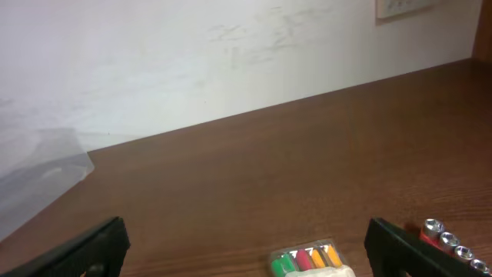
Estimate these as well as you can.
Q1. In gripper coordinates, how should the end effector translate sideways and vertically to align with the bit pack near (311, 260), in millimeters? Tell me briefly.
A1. Shift 63 mm right and 131 mm down.

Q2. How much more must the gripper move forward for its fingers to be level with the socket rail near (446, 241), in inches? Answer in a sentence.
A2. To be level with the socket rail near (446, 241), the gripper must still advance 3.6 in.

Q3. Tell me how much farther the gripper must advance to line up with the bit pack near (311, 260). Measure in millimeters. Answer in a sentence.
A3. Only counting the approach direction, the bit pack near (311, 260) is forward of the fingertip plane by 93 mm.

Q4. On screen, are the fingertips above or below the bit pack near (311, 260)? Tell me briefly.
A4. In the frame, the fingertips are above the bit pack near (311, 260).

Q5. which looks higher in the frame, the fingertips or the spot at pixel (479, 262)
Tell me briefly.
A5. In the frame, the fingertips appear higher than the spot at pixel (479, 262).

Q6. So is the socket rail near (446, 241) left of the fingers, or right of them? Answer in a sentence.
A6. From the hand's current position, the socket rail near (446, 241) is to the right.

